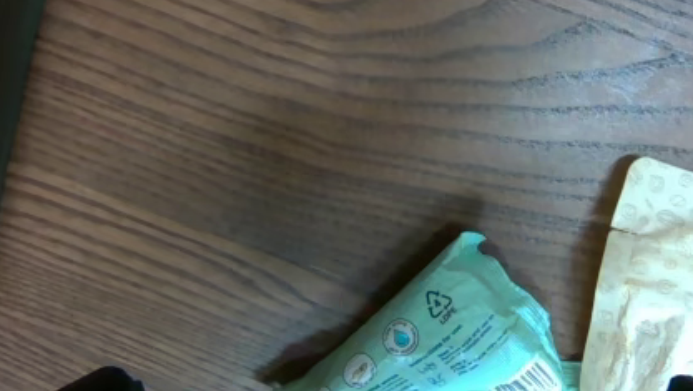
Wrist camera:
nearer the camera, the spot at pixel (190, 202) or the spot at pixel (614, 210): The spot at pixel (614, 210)
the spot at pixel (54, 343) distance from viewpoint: 0.249 m
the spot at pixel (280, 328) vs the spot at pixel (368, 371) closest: The spot at pixel (368, 371)
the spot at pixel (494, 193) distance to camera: 0.201 m
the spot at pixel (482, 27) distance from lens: 0.192 m
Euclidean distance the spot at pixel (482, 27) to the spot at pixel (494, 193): 0.061 m
